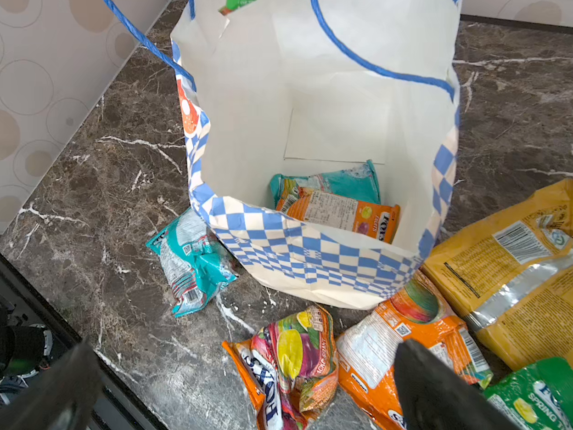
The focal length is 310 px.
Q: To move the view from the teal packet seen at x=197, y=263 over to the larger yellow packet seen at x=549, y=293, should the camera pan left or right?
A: right
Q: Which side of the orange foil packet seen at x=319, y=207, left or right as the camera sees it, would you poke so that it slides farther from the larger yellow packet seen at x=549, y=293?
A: right
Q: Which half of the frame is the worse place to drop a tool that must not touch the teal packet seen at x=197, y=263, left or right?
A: left
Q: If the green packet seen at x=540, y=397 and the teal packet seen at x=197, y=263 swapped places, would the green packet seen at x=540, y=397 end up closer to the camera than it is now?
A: no
